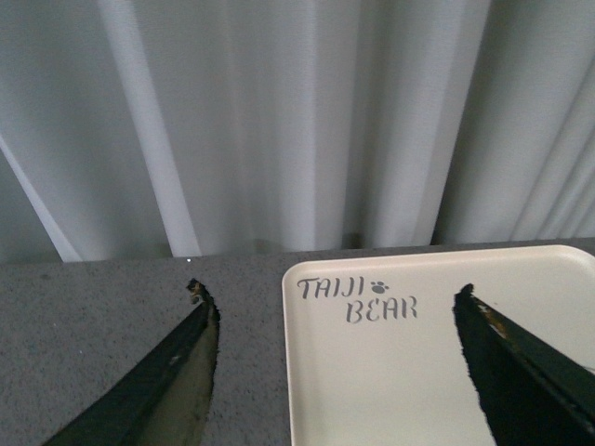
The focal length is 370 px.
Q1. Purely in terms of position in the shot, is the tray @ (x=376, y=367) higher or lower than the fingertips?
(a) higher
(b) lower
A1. b

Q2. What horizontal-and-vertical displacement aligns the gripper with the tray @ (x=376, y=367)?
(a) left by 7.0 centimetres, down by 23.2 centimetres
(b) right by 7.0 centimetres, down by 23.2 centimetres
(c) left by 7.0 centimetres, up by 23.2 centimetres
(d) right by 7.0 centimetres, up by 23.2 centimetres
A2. b

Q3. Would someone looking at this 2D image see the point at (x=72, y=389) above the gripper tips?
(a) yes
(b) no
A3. b

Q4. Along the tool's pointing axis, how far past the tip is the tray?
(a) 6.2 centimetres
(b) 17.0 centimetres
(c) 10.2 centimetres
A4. b

